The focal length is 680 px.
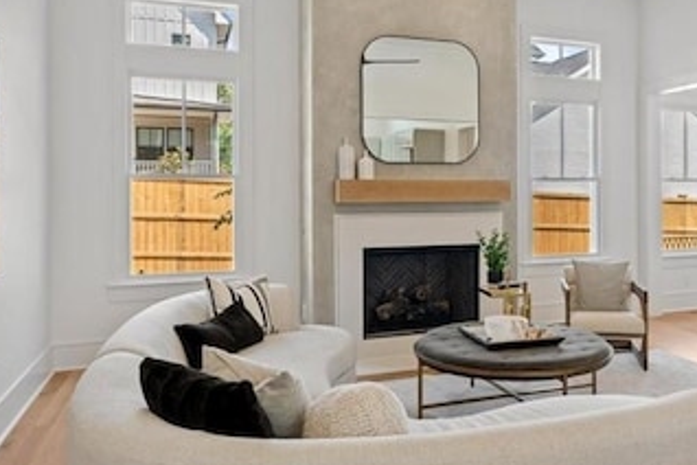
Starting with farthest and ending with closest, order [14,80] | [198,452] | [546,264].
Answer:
[546,264] → [14,80] → [198,452]

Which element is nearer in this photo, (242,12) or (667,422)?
(667,422)

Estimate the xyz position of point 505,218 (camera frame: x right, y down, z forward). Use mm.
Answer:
(1366, -125, 5728)

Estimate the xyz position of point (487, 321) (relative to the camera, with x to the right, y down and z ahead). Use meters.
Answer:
(0.79, 0.49, 3.75)

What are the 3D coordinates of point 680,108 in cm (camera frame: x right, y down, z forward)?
(363, -135, 689)

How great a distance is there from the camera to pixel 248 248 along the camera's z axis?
5.79 m

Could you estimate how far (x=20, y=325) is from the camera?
4533 millimetres

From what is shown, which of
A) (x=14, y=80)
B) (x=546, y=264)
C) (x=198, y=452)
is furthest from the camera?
(x=546, y=264)

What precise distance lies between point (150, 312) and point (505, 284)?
9.12 ft

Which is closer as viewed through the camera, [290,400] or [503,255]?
[290,400]

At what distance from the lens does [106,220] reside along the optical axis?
556cm

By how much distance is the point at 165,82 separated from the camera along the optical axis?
5674 mm

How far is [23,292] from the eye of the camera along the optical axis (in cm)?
459

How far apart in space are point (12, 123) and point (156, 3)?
1.87 meters

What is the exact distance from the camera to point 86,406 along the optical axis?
2.04 m

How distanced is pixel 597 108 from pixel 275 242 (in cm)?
346

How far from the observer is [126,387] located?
222 cm

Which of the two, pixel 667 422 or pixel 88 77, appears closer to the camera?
pixel 667 422

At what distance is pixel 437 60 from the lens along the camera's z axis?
5502 millimetres

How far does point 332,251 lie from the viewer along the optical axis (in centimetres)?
538

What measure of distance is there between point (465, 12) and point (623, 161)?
2.41 metres

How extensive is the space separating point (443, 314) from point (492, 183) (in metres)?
1.16

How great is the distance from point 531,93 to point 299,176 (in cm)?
241
